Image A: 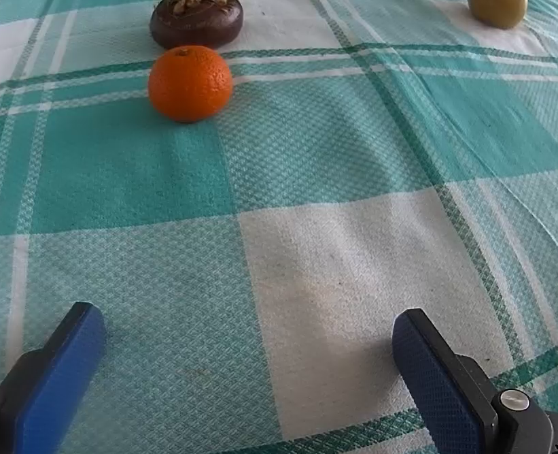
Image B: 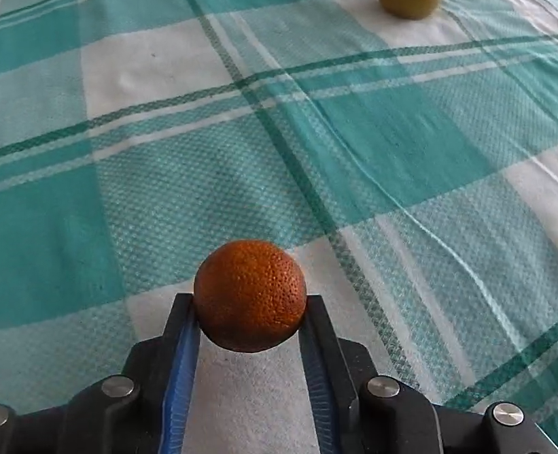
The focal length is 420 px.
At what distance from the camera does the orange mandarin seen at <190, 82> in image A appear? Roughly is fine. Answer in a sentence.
The camera is 15 cm from the orange mandarin seen at <190, 82> in image A.
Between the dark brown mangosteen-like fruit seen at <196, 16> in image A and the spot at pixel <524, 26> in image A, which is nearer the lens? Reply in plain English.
Should be the dark brown mangosteen-like fruit seen at <196, 16> in image A.
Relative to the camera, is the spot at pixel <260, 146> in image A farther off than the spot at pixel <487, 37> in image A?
No
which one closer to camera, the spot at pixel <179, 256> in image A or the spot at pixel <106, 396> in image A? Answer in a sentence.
The spot at pixel <106, 396> in image A is in front.
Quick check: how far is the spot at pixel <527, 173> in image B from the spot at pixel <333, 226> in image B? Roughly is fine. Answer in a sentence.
I get 11 cm.
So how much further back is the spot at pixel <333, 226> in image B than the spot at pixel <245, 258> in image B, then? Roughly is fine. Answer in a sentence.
The gap is 6 cm.
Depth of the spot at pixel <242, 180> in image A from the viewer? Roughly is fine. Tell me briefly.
15 cm, roughly.
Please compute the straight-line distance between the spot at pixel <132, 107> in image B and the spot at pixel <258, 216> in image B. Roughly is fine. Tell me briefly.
approx 9 cm
